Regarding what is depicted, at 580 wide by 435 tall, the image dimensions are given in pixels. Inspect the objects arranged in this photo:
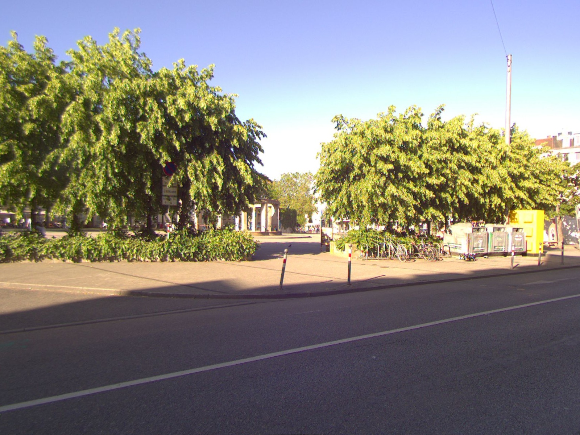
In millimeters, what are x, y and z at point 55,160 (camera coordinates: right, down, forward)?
(-7806, -1813, 12145)

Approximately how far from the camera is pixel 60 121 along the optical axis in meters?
11.4

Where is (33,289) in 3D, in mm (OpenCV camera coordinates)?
(-5761, 1569, 8197)

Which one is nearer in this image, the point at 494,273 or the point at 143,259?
the point at 494,273

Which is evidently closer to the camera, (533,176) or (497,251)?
(497,251)

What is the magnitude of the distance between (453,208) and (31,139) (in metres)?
18.3

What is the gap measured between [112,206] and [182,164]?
2735 mm

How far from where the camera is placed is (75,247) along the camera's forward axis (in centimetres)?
1274

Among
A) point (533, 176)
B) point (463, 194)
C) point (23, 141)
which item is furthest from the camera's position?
point (533, 176)

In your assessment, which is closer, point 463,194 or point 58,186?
point 58,186

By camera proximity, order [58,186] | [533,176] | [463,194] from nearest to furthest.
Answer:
[58,186]
[463,194]
[533,176]

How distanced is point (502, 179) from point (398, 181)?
21.5 feet

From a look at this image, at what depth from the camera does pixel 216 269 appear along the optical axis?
1140 cm

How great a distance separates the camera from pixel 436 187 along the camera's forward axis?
17633mm

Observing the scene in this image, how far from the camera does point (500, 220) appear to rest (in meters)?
19.9

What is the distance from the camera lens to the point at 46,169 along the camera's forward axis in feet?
47.1

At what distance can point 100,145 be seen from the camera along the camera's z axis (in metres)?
11.6

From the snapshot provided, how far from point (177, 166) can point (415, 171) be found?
34.1ft

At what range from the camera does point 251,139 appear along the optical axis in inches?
593

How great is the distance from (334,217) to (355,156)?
9.48ft

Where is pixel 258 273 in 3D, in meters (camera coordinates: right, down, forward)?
(-0.95, 1.63, 10.89)

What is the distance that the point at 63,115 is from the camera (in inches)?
458

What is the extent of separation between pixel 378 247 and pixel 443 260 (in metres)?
2.78
